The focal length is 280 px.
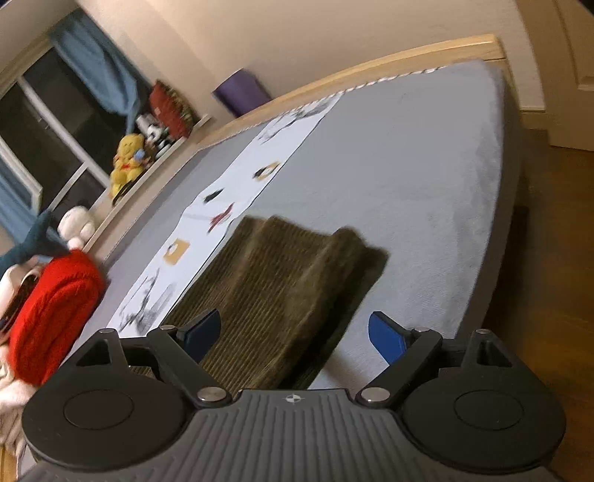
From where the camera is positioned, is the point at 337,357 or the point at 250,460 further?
the point at 337,357

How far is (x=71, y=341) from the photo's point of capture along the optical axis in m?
0.77

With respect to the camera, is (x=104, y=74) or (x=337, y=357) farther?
(x=104, y=74)

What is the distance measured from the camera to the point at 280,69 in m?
1.19

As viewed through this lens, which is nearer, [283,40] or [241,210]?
[241,210]

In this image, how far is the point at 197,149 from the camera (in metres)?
1.50

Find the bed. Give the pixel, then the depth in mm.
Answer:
(408, 178), 306 mm

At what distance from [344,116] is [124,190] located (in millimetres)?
1340

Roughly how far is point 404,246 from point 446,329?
3.76 inches

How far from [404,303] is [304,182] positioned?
11.61 inches

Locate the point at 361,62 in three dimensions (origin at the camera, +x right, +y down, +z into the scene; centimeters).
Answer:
(27.7, -77.8, 94.4)

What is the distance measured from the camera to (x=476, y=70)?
37.2 centimetres

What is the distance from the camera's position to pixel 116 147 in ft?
6.08

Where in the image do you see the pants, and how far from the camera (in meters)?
(290, 281), 0.297 meters

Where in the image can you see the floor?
[557, 296]

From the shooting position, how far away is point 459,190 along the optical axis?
0.25m

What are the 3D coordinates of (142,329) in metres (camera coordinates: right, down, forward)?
(-0.301, 0.157, 0.473)

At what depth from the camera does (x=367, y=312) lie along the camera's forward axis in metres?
0.23

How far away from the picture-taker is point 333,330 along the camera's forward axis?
0.765ft

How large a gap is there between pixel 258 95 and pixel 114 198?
3.652ft
